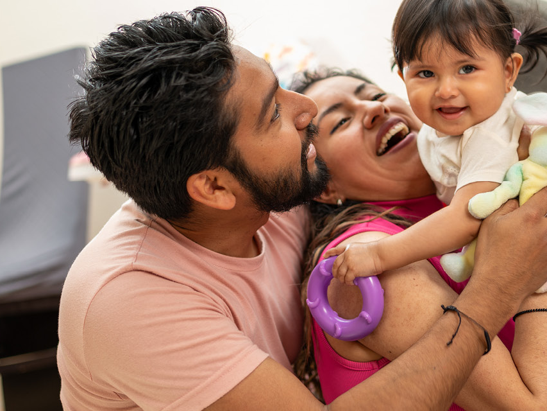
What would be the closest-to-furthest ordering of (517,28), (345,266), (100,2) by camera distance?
(345,266) → (517,28) → (100,2)

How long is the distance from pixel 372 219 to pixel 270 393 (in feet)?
1.27

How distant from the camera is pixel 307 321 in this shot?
1.25 metres

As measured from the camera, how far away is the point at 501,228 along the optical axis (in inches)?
41.0

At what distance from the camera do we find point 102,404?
112 cm

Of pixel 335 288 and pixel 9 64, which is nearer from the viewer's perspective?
pixel 335 288

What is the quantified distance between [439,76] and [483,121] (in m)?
0.10

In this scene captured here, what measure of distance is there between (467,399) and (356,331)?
7.7 inches

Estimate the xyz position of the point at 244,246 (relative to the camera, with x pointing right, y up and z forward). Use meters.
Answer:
(-0.05, -0.07, 1.26)

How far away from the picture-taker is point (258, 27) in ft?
8.57

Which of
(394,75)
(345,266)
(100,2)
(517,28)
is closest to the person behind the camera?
(345,266)

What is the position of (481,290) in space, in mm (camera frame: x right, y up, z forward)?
(302, -123, 1029)

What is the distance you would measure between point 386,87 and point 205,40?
1.43 m

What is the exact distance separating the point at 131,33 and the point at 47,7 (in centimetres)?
264

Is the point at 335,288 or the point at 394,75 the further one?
the point at 394,75

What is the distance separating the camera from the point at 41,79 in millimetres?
3093

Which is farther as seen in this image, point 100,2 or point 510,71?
point 100,2

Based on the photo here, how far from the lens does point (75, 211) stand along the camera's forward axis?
2.80 meters

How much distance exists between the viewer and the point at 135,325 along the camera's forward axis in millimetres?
972

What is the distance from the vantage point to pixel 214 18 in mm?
1162

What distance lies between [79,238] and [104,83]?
176 centimetres

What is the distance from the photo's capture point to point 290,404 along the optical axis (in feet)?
3.14

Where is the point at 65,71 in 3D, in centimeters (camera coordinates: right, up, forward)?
(-86, 55, 299)
